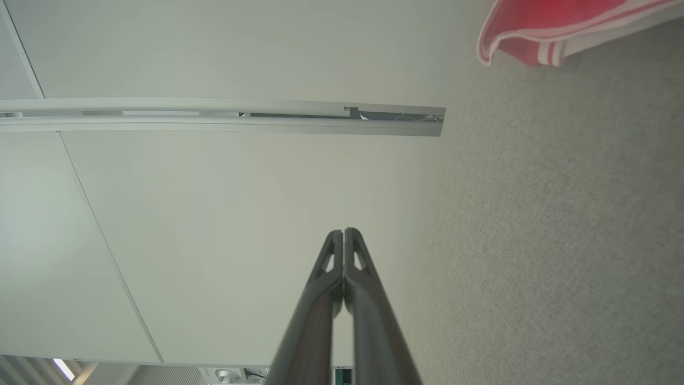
Question: Tell me the distance from the camera to the point located at (539, 27).
Answer: 13.7 cm.

Question: Are the camera and the spot at pixel (296, 122) more than 30 cm apart? Return a boolean.
Answer: True

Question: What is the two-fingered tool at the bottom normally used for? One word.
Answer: Gripping

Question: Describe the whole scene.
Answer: A dark grey two-fingered gripper points up from the bottom of the view, in front of large, plain pale panels with a long slotted strip running between them. A grey, finely textured surface fills the right side. A piece of red and white fabric pokes in at the top right corner.

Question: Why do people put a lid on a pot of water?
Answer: It traps heat so the water boils faster.

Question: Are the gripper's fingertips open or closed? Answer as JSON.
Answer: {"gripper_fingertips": "closed"}

